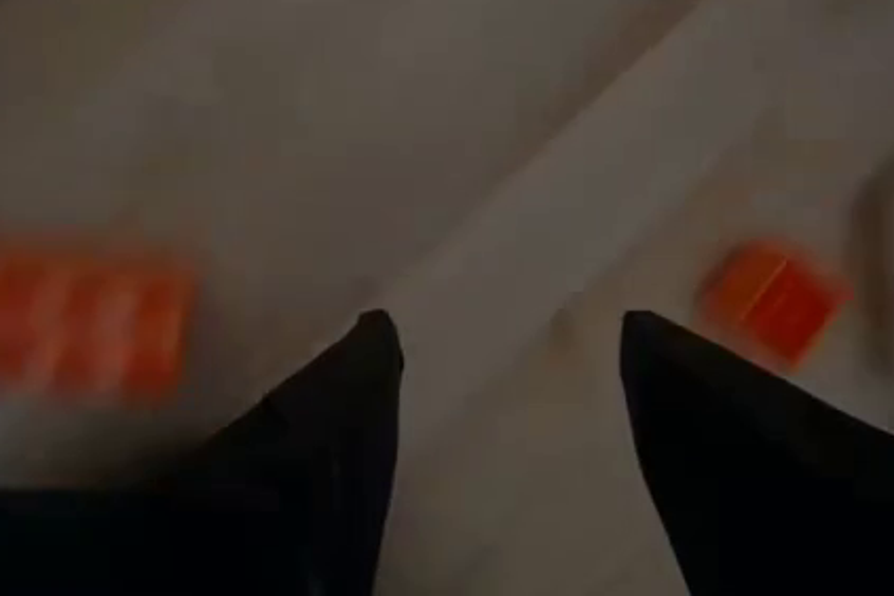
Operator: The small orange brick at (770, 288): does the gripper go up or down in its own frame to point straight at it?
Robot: down
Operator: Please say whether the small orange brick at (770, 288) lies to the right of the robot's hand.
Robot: yes
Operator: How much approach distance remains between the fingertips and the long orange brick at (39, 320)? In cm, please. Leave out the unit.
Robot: 5.4
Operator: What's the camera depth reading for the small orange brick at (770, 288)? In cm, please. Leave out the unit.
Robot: 22.2
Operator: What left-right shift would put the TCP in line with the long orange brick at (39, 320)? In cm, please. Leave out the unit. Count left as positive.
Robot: +11.3
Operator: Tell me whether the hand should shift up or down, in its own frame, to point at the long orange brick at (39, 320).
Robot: down
